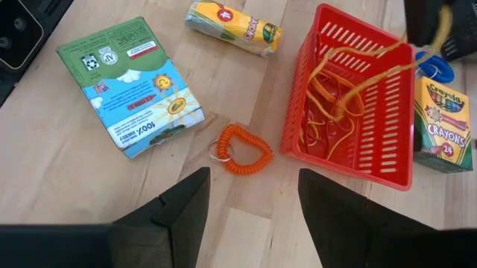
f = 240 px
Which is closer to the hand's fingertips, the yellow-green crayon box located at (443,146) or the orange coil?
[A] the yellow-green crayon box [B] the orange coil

[B] the orange coil

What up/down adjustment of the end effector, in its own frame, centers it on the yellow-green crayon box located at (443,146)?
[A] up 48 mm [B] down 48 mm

[B] down 48 mm

